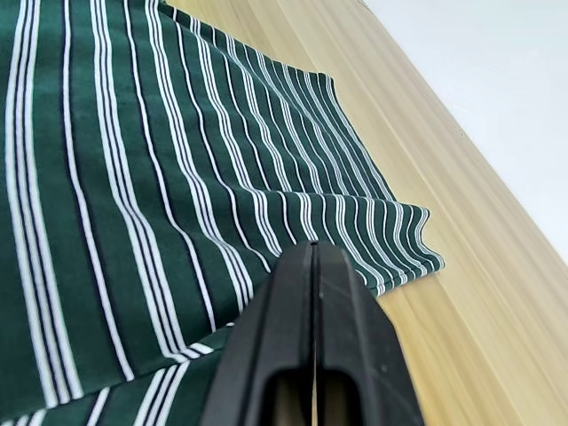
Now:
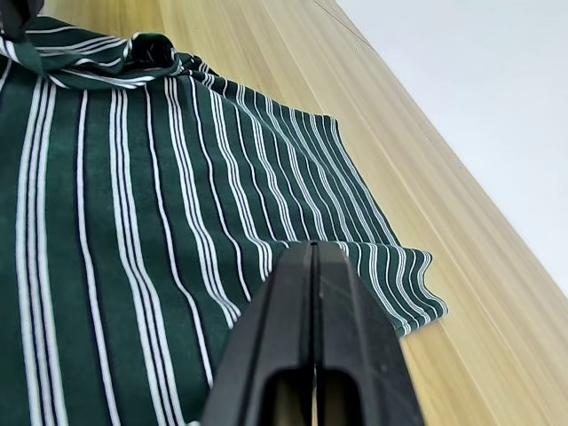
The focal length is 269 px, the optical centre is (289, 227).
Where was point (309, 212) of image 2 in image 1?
[304, 167]
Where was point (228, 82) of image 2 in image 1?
[216, 30]
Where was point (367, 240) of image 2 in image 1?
[364, 195]
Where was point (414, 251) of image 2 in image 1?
[412, 207]
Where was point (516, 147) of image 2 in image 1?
[516, 108]
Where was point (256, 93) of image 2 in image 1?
[247, 47]
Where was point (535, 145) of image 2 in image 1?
[535, 105]
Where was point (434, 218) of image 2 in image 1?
[432, 179]
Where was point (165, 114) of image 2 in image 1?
[151, 61]
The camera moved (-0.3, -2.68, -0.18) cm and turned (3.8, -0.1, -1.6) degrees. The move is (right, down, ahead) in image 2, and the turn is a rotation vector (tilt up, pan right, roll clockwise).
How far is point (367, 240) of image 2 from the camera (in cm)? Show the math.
Same point in image 1: (364, 195)
Lens distortion: small
Without the rotation = (364, 195) rotated by (-3.8, 0.1, 1.6) degrees = (365, 215)
Parallax in y = 215 − 240 = -25 px
Pixels from centre = 215 − 227 = -12 px
Depth = (focal length × move down − pixels from centre × move ahead) / parallax = (269 × (-2.68) − (-12) × (-0.18)) / (-25) = (-720.92 − 2.16) / (-25) = -723.08 / (-25) = 28.9 cm
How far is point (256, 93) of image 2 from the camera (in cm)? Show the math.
Same point in image 1: (247, 47)
Lens distortion: small
Without the rotation = (247, 47) rotated by (-3.8, 0.1, 1.6) degrees = (254, 71)
Parallax in y = 71 − 93 = -22 px
Pixels from centre = 71 − 227 = -156 px
Depth = (focal length × move down − pixels from centre × move ahead) / parallax = (269 × (-2.68) − (-156) × (-0.18)) / (-22) = (-720.92 − 28.08) / (-22) = -749 / (-22) = 34.0 cm
